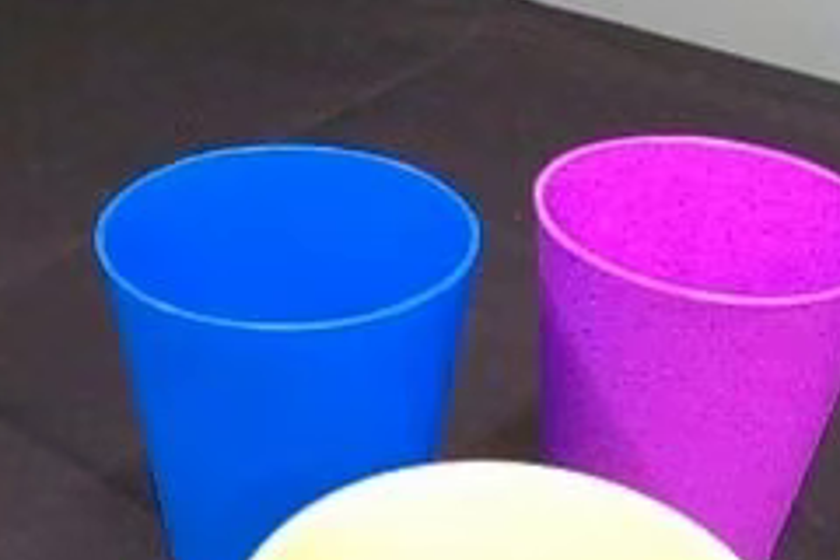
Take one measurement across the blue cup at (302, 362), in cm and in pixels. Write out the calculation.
Real span ~ 5.6 cm
Edges: (135, 403), (465, 324)
Span in pixels = sqrt((465 - 135)**2 + (403 - 324)**2) = 339 px
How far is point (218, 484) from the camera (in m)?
0.23
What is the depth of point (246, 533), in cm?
23.6
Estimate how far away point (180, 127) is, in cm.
45.8
